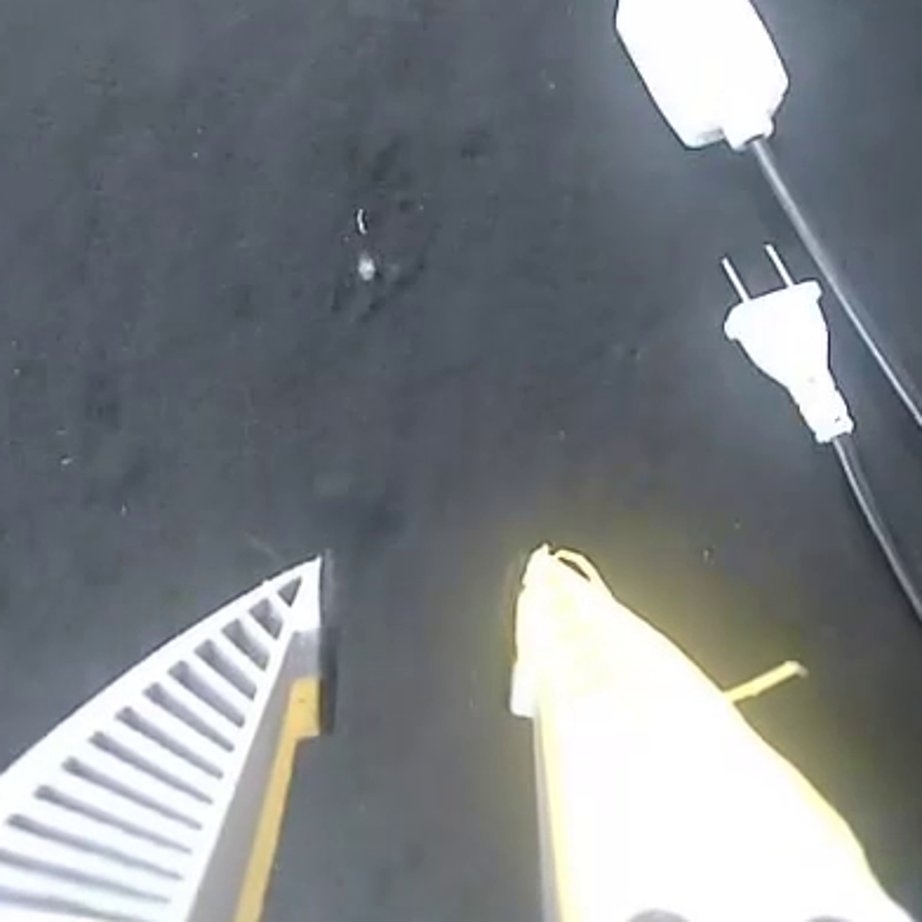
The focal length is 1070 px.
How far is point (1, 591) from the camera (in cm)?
25.7
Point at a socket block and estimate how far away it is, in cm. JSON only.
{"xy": [702, 48], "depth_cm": 28.0}
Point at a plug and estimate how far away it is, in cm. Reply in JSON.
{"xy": [777, 339], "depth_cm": 26.1}
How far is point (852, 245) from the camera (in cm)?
27.2
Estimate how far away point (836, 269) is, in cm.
26.9
